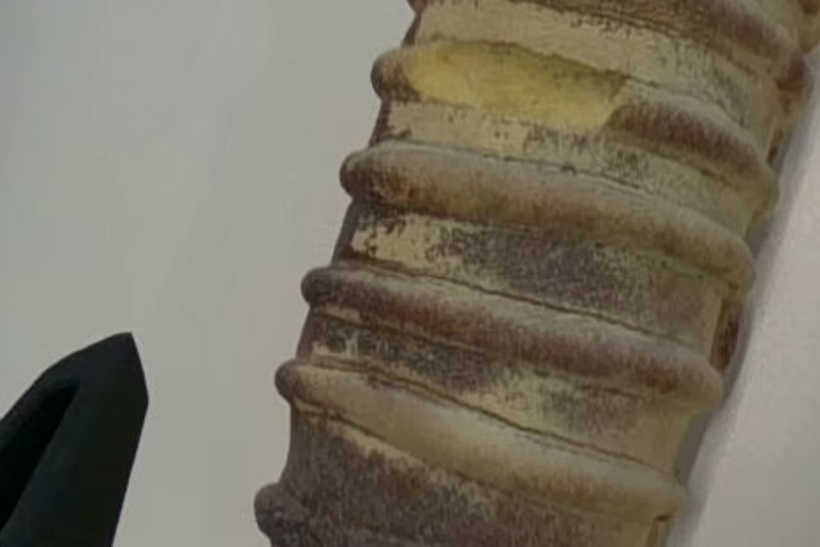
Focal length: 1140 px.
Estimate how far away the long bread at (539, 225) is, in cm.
18.0
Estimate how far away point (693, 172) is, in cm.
16.7
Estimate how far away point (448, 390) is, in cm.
16.6
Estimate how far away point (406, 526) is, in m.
0.168
